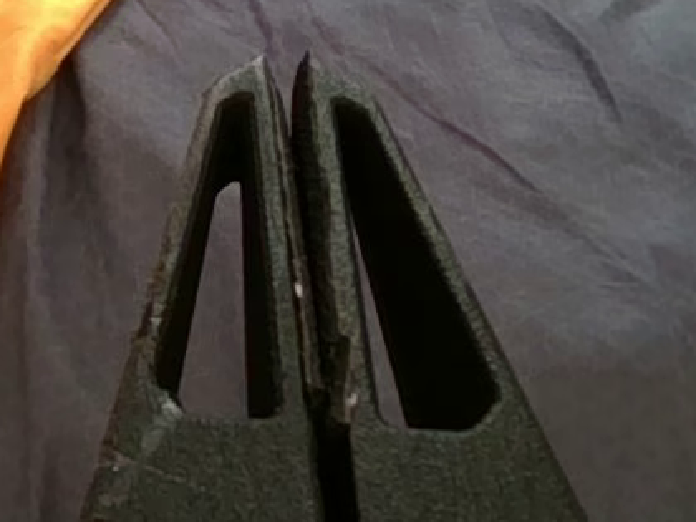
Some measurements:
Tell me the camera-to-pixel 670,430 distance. Depth: 29.1 cm.
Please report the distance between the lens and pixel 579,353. Estimated at 29.9 cm.
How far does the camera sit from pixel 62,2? It's about 35.7 cm away.
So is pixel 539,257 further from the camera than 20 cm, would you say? yep
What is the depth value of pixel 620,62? About 39.4 cm.
